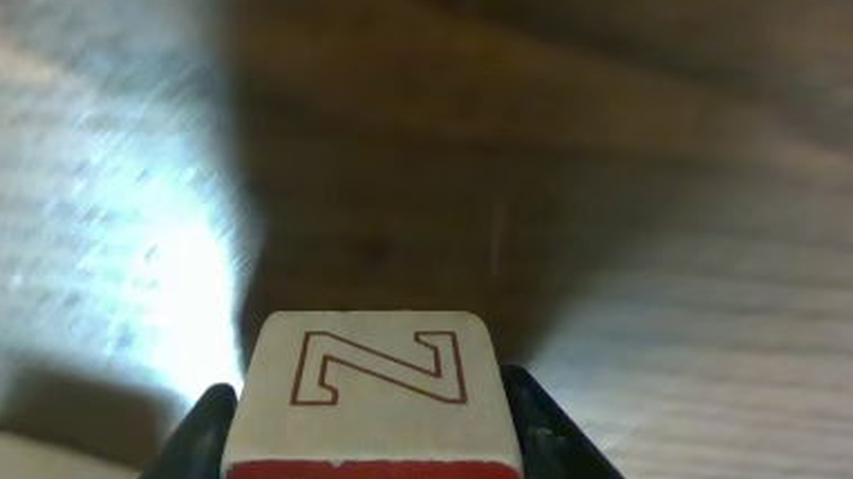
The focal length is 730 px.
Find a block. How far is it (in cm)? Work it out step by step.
Pixel: (370, 448)
Opposite edges: (227, 445), (516, 445)
Apparent size = 516 - 227 = 289 px
Physical size ≈ 3.0 cm
Depth = focal length × physical size / apparent size = 730 × 3.0 / 289 = 7.6 cm
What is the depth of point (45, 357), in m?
0.10
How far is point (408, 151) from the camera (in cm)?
8.8
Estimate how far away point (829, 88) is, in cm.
8.2
